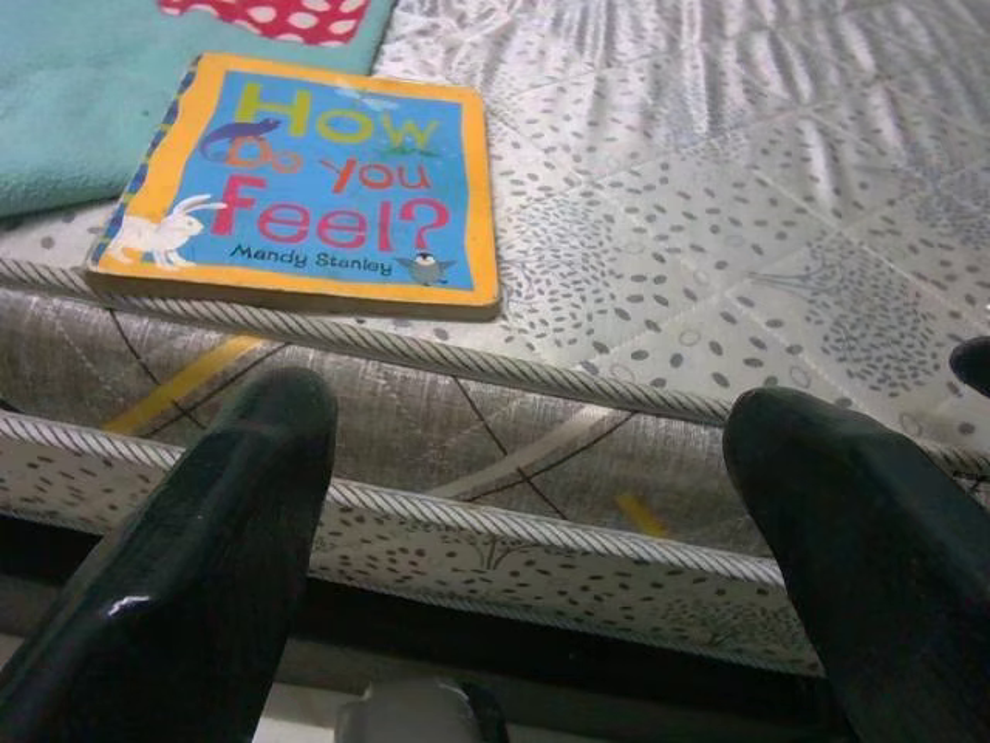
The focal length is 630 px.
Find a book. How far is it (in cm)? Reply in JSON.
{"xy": [294, 186], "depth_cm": 31.3}
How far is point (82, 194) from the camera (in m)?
0.301
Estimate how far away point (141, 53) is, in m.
0.375
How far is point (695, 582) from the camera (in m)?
0.317
